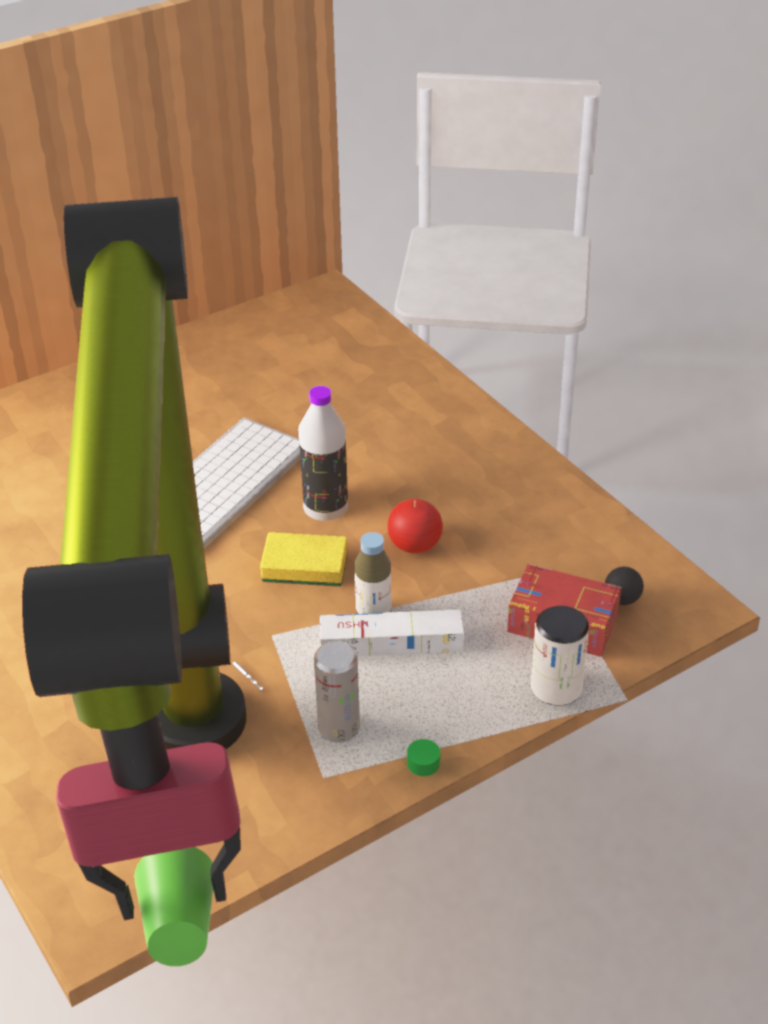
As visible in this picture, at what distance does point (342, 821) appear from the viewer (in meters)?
1.762

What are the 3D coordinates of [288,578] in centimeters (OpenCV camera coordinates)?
(-13.3, 9.3, 206.5)

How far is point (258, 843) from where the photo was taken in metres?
1.739

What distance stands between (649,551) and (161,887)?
107.4 centimetres

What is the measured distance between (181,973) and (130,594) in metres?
1.718

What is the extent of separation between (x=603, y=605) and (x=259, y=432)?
25.50 inches

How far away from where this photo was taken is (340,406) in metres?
2.383

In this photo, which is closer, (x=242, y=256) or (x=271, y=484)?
(x=271, y=484)

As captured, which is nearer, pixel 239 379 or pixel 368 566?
pixel 368 566

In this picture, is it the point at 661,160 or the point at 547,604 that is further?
the point at 661,160

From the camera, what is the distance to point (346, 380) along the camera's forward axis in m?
2.437

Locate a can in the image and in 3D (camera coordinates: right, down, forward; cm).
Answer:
(559, 655), at (21.7, 17.7, 182.9)

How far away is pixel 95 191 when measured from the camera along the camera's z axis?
7.633 ft

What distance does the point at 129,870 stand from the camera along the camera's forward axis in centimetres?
171.3

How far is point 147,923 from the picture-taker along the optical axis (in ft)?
4.006

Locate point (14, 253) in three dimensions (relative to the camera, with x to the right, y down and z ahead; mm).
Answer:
(-576, -403, 2306)

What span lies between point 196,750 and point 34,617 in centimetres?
20.6

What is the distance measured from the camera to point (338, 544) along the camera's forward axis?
2088 millimetres
